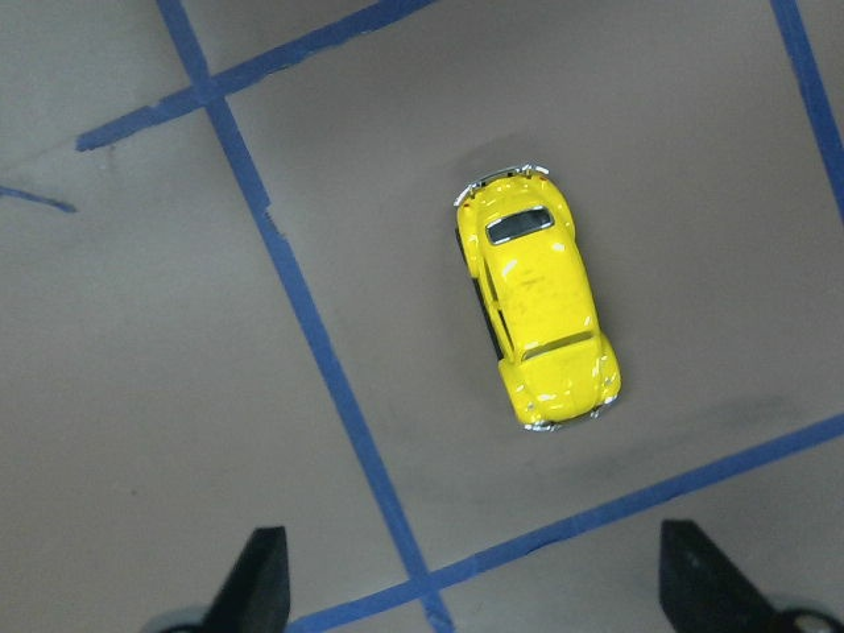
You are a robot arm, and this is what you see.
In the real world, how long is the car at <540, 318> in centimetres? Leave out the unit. 11.0
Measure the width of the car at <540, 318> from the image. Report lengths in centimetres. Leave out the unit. 4.4
